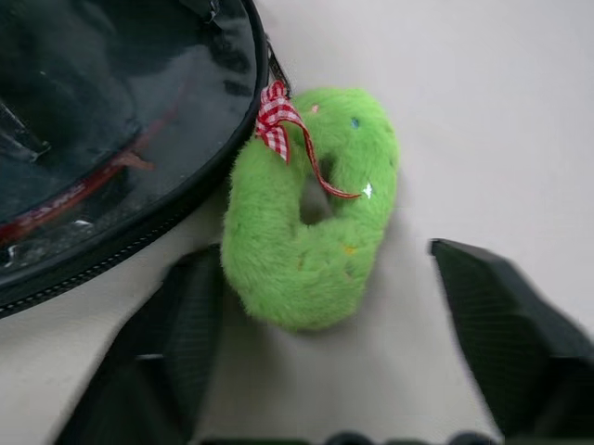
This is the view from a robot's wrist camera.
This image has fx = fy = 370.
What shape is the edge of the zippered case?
Curved, like part of a circle
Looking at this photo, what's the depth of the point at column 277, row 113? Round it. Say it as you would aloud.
ten centimetres
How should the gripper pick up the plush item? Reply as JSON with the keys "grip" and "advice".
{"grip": "gentle", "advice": "Close the fingers around the soft body rather than pulling on the ribbon, and avoid catching the case beside it."}
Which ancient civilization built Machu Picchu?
The Inca
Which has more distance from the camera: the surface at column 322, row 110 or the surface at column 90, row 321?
the surface at column 322, row 110
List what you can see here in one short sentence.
There is a fuzzy green ring with a checked ribbon, a dark zippered case with a clear top, and the gripper's dark fingers on a pale surface.
